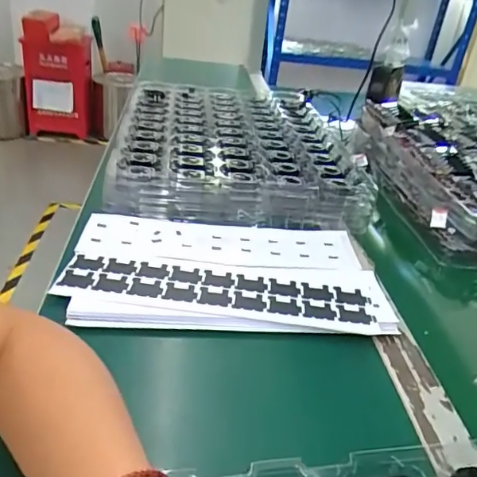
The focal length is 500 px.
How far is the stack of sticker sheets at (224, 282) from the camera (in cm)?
52.3
